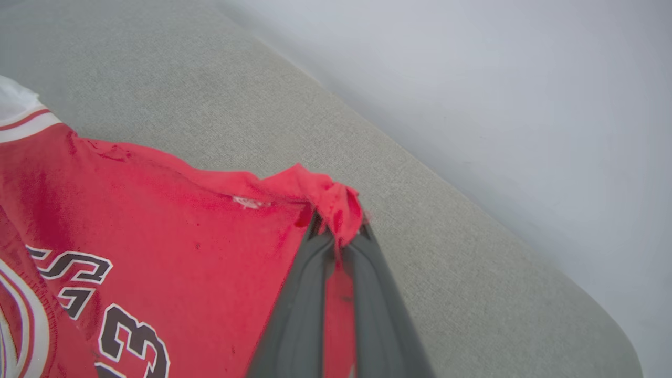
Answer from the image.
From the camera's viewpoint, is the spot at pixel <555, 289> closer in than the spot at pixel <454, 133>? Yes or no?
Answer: yes
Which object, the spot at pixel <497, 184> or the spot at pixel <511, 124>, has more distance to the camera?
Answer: the spot at pixel <497, 184>
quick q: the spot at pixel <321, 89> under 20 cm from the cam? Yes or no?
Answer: no
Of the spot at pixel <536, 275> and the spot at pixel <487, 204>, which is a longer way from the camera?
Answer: the spot at pixel <487, 204>
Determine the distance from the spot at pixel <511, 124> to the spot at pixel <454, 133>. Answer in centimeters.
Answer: around 8.9 cm
